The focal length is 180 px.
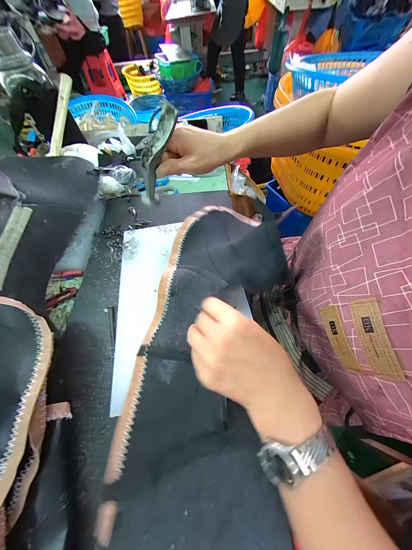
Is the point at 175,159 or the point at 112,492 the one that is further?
the point at 175,159

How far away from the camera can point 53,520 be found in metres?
0.186

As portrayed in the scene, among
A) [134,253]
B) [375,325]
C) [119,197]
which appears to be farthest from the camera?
[119,197]

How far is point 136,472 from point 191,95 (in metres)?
2.663

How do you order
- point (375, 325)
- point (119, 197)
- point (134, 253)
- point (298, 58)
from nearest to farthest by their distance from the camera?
point (375, 325) → point (134, 253) → point (119, 197) → point (298, 58)

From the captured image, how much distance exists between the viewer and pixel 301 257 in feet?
0.803

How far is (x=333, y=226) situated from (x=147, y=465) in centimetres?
32.3

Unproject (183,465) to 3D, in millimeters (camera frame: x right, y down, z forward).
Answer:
(-24, 207, 198)

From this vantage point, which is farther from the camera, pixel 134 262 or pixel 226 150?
pixel 134 262

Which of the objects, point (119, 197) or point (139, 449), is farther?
point (119, 197)

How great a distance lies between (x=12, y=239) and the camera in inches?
11.96

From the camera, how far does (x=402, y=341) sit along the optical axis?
13.3 centimetres

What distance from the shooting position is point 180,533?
0.185 metres

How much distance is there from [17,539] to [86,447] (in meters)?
0.076

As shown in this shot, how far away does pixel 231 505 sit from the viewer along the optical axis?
0.188 metres

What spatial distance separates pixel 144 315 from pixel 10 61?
0.634 m

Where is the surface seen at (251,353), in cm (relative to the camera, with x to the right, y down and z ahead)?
(3.7, 6.4, 14.8)

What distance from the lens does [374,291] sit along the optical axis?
5.95 inches

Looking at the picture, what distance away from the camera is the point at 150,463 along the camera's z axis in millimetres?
199

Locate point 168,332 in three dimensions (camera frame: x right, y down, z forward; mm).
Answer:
(-51, 78, 246)

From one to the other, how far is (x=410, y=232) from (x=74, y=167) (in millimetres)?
583

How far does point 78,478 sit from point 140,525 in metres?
0.084

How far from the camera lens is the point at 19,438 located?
188mm
